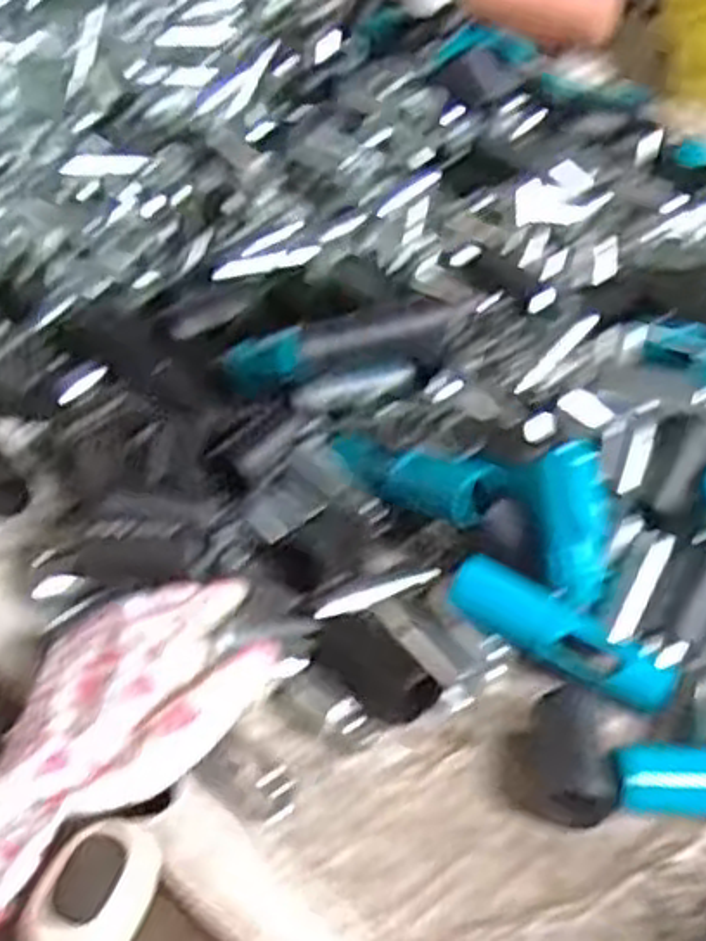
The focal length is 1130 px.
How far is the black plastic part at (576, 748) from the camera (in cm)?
55.1
